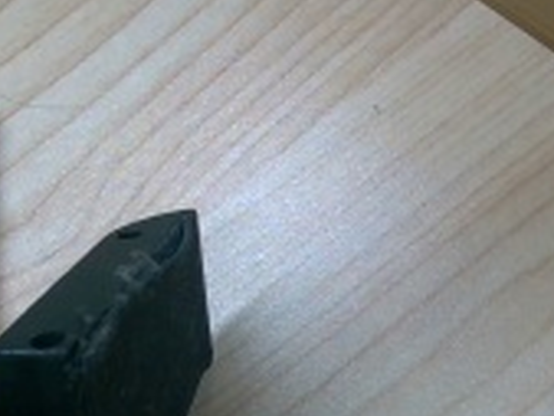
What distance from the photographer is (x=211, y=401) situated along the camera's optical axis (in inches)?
3.98

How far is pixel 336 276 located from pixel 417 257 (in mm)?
13

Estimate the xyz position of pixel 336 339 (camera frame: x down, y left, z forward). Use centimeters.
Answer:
(1.9, -0.9, 10.3)

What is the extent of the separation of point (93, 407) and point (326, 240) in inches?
2.06

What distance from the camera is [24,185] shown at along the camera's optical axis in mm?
125

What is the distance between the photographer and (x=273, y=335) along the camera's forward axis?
0.10 meters

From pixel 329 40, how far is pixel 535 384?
0.07 metres

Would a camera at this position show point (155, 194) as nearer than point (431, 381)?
No

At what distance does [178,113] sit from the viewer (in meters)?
0.13

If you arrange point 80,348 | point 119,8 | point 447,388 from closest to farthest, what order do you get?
point 80,348 < point 447,388 < point 119,8

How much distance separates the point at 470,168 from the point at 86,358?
71mm

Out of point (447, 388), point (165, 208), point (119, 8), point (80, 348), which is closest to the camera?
point (80, 348)

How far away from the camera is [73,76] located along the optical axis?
135 millimetres

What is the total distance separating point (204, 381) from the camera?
10.3cm

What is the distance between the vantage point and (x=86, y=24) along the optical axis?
141mm

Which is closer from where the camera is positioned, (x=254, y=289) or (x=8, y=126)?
(x=254, y=289)

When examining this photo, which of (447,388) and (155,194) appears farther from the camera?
(155,194)

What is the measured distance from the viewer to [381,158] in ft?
0.39

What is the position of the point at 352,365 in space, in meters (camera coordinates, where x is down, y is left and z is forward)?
(0.023, -0.011, 0.101)

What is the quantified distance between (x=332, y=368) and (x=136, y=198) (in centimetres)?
4.3

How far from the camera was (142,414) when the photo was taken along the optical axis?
7.7 centimetres

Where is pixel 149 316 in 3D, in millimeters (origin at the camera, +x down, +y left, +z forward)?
(12, 13, 80)
